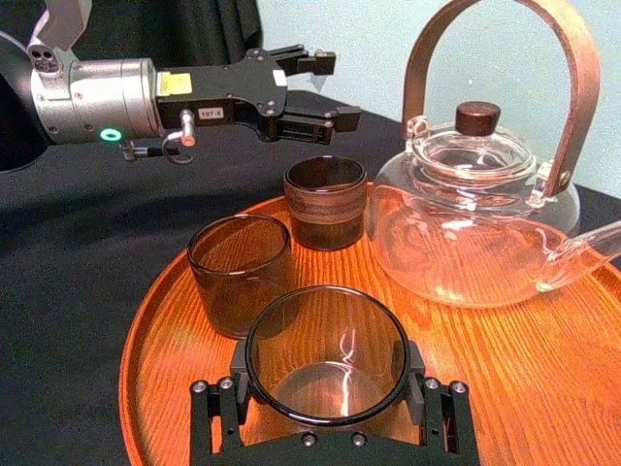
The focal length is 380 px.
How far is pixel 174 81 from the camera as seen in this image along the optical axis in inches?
11.33

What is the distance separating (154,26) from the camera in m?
0.830

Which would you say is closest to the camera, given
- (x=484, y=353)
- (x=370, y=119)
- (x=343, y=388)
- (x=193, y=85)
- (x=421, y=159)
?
(x=343, y=388)

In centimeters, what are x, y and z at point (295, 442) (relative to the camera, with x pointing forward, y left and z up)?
(12.2, 0.6, -6.5)

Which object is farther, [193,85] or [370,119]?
[370,119]

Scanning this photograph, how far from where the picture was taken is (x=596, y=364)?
217 millimetres

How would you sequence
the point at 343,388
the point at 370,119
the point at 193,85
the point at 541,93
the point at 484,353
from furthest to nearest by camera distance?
the point at 370,119 → the point at 541,93 → the point at 193,85 → the point at 484,353 → the point at 343,388

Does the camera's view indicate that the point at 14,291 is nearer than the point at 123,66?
No

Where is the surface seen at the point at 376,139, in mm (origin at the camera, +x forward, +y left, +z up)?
(545, -92, 142)

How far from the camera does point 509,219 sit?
0.224m

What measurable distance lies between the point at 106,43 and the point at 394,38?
0.611 m

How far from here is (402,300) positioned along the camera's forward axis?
0.274m

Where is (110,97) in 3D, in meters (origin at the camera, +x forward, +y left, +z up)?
(0.265, 0.141, 0.099)

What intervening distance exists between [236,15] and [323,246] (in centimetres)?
75.0

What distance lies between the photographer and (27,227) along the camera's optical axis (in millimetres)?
414

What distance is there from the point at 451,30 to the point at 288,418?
491mm

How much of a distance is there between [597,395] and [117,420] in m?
0.265

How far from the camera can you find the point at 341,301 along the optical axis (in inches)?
7.48

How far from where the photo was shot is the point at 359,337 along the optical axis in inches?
7.61

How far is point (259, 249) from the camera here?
0.282 m

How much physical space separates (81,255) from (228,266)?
0.572 feet

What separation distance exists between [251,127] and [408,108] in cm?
12.1

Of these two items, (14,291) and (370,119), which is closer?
(14,291)
